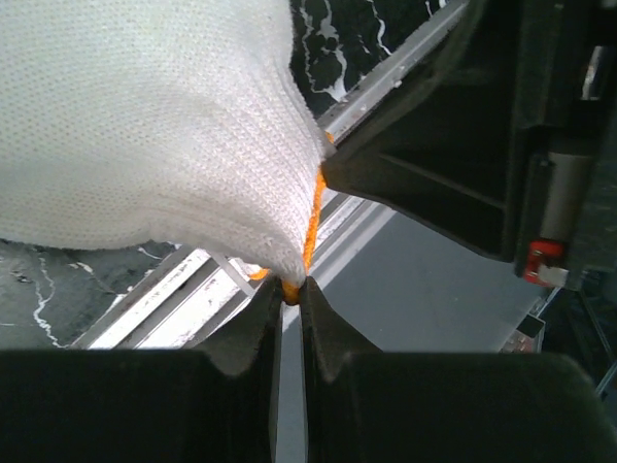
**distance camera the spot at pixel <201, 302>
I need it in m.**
It's roughly 0.197 m from the lens.

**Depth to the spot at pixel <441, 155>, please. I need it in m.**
Depth: 0.132 m.

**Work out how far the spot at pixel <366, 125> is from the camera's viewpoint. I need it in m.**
Roughly 0.143 m from the viewpoint.

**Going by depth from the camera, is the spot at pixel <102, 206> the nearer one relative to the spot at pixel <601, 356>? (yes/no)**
yes

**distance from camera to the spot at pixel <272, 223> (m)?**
Its depth is about 0.134 m.

